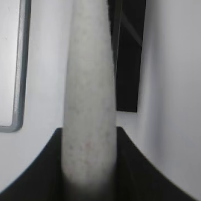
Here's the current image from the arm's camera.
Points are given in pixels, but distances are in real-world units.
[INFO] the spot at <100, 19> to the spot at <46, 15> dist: 25.2 centimetres
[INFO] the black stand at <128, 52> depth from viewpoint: 31.1 centimetres
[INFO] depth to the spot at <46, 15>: 31.6 centimetres
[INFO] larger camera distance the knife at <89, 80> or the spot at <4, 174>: the spot at <4, 174>
